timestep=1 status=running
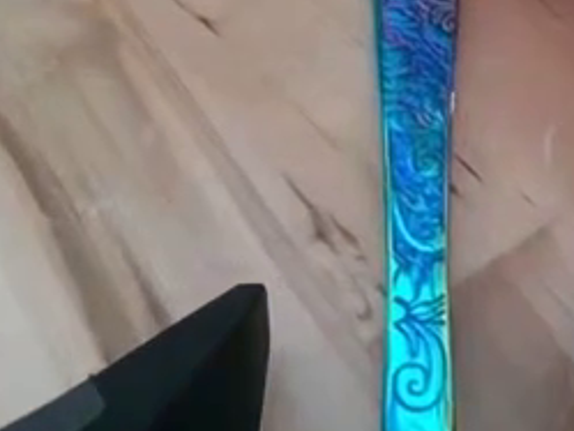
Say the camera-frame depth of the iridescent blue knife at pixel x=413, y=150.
Approximately 13.5 centimeters
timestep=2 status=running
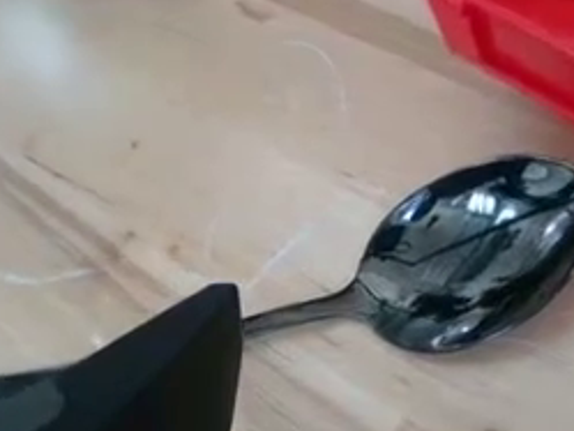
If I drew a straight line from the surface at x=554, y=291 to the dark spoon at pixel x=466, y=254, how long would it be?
Approximately 2.3 centimeters
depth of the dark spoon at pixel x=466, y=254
Approximately 18.0 centimeters
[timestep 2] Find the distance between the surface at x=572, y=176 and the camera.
Approximately 17.4 centimeters
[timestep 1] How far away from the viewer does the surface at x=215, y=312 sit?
Approximately 9.5 centimeters
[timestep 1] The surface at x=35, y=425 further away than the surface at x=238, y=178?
Nope
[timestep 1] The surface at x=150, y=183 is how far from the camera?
Approximately 14.0 centimeters
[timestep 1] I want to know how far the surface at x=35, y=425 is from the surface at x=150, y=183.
Approximately 7.6 centimeters
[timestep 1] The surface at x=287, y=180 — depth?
Approximately 13.7 centimeters
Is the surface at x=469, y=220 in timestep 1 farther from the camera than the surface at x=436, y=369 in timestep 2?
Nope
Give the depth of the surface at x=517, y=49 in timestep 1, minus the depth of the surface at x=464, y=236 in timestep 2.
-3.5 centimeters
